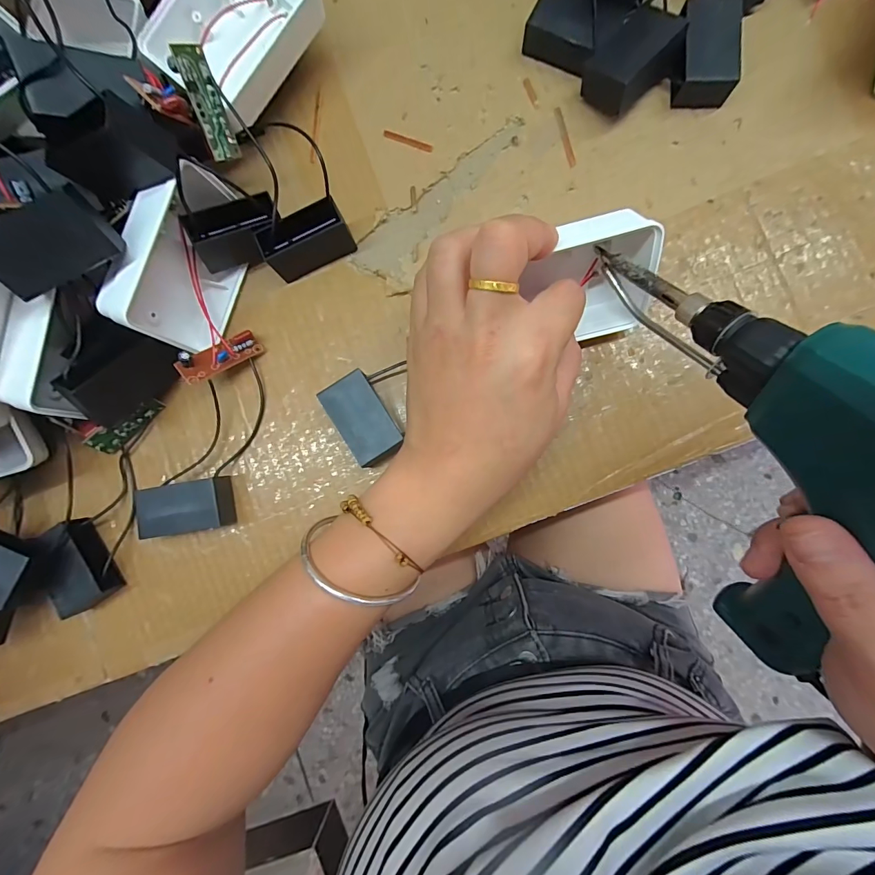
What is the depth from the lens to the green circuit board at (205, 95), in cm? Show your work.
Opposite edges: (182, 43), (232, 160)
True span across the line of sight ≈ 6.4 cm
Span in the image = √((232 − 182)² + (160 − 43)²) = 127 px
Focal length ≈ 400 px
Depth = focal length × true span / span in the image = 400 × 6.4 / 127 = 20.2 cm
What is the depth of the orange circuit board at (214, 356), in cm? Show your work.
Opposite edges: (180, 376), (258, 340)
True span across the line of sight ≈ 4.8 cm
Span in the image = √((258 − 180)² + (376 − 340)²) = 86 px
Depth = focal length × true span / span in the image = 400 × 4.8 / 86 = 22.3 cm
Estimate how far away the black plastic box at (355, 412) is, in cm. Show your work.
Opposite edges: (337, 380), (387, 458)
True span across the line of sight ≈ 5.2 cm
Span in the image = √((387 − 337)² + (458 − 380)²) = 93 px
Depth = focal length × true span / span in the image = 400 × 5.2 / 93 = 22.4 cm
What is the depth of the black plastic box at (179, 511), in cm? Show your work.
Opposite edges: (135, 515), (234, 498)
True span across the line of sight ≈ 5.8 cm
Span in the image = √((234 − 135)² + (515 − 498)²) = 100 px
Depth = focal length × true span / span in the image = 400 × 5.8 / 100 = 23.2 cm
